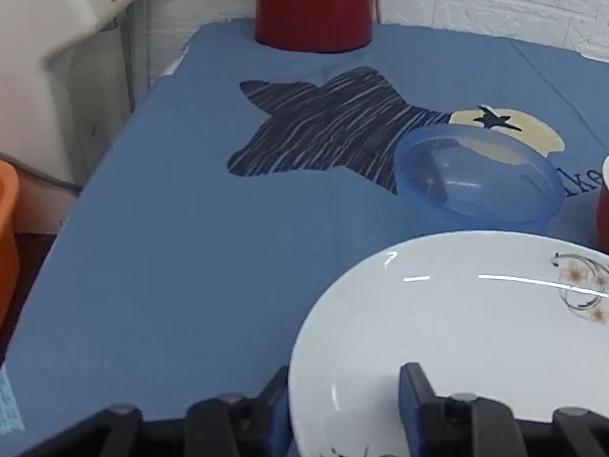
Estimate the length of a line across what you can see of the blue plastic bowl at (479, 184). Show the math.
Actual size ≈ 10.4 cm
Opposite edges: (397, 144), (558, 209)
Apparent size = √((558 - 397)² + (209 - 144)²) = 174 px
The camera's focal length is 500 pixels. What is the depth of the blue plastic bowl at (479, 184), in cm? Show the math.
Depth = focal length × actual size / apparent size = 500 × 10.4 / 174 = 29.9 cm
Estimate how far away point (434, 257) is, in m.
0.195
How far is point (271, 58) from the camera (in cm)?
48.8
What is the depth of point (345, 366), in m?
0.154
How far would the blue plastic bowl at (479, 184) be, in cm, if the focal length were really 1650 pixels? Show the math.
Depth = focal length × actual size / apparent size = 1650 × 10.4 / 174 = 98.6 cm
